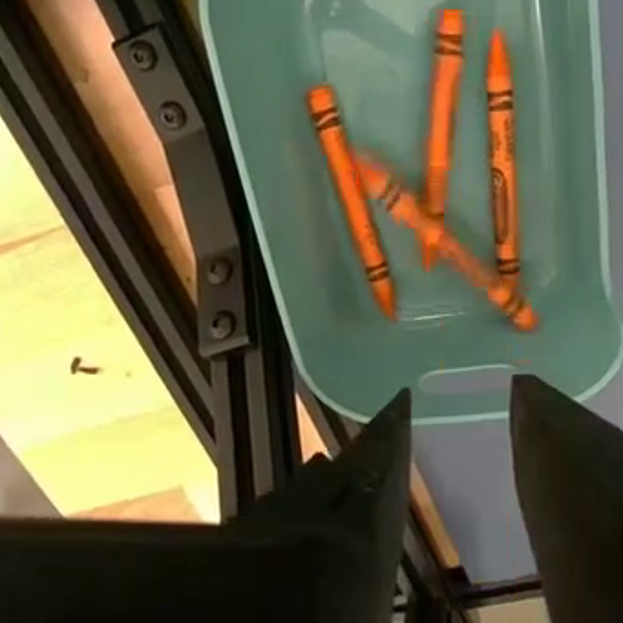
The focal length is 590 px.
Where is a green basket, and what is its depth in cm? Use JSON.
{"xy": [309, 26], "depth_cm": 20.4}
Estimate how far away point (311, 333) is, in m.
0.20
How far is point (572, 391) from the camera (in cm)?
18.3
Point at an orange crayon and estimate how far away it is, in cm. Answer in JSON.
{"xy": [322, 101], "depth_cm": 21.2}
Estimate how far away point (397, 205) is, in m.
0.23
